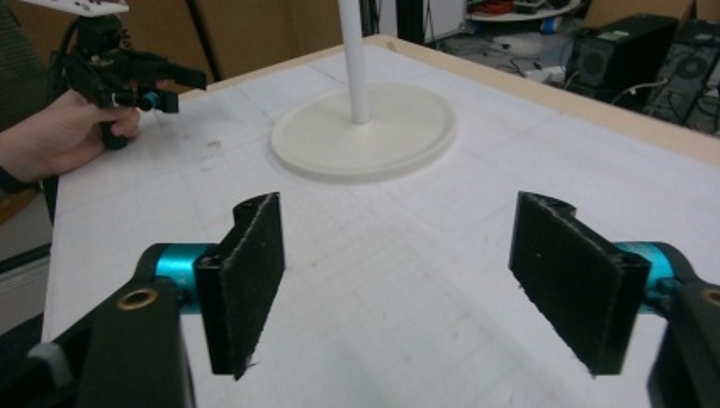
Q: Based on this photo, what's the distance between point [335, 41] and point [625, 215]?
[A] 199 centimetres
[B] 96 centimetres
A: A
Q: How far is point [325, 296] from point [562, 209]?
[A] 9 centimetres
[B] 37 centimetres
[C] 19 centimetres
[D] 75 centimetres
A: C
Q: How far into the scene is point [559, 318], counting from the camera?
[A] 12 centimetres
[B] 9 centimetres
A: B
